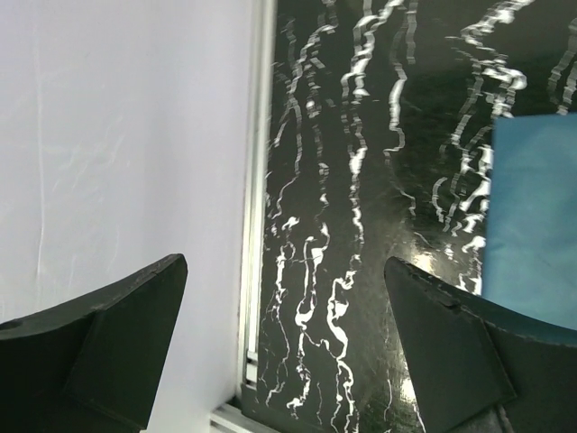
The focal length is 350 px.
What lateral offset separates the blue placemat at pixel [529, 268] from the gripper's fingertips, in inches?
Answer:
7.9 in right
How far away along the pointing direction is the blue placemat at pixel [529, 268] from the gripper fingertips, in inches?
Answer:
3.0 in
